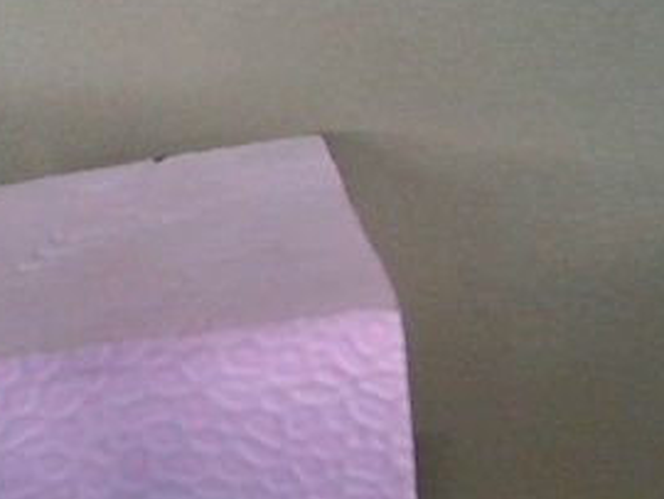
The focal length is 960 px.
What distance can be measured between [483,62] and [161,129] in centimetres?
5.5

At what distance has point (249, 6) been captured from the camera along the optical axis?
15.3cm

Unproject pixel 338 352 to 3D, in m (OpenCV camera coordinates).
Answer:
(0.000, 0.010, 0.098)

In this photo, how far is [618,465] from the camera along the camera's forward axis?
18.8cm

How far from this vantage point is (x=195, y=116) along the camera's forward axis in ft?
0.52

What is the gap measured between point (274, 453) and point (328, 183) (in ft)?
0.15

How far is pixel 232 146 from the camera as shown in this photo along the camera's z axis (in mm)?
160

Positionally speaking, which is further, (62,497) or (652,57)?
(652,57)

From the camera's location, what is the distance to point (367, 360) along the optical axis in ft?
0.32

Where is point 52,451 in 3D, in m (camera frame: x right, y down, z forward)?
(-0.029, 0.021, 0.098)

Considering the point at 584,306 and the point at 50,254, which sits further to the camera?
the point at 584,306

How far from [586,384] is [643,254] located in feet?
0.09

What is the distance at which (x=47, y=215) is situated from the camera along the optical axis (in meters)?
0.13

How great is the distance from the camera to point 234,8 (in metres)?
0.15

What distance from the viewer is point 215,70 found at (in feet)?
0.51

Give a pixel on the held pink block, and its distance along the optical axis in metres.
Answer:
(131, 394), 0.096 metres

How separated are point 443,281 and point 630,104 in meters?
0.04

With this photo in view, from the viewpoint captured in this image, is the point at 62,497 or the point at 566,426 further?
the point at 566,426
